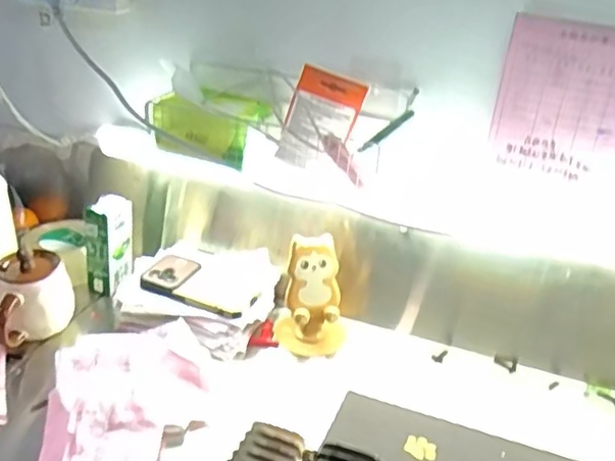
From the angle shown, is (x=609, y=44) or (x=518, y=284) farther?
(x=518, y=284)

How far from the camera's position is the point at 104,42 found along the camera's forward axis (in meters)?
0.85

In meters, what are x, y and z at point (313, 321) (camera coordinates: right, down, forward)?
(0.008, 0.120, 0.845)

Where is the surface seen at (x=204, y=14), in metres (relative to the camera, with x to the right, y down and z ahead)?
(-0.134, -0.281, 0.837)

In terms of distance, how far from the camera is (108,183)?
110.0 cm

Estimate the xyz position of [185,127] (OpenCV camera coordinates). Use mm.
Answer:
(-150, -126, 787)

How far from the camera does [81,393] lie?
2.304 ft

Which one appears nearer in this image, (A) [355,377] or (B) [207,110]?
(B) [207,110]

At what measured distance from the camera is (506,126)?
722mm

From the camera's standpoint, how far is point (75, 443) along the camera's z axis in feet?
2.16

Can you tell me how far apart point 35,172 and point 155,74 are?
1.269ft

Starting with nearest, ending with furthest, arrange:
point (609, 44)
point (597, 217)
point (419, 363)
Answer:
point (609, 44), point (597, 217), point (419, 363)

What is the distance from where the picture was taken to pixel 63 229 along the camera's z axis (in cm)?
99.1

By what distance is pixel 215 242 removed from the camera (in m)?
0.99

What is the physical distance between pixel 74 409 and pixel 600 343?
656 mm

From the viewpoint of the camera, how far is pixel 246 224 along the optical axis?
1019 millimetres

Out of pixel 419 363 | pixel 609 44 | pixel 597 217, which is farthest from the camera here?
pixel 419 363

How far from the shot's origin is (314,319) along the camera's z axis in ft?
2.76

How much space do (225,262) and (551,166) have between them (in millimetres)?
445

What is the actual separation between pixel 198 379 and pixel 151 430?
0.283ft

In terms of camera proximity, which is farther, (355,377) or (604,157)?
(355,377)

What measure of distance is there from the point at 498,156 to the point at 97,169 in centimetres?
68.5

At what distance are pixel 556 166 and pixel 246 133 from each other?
356 millimetres
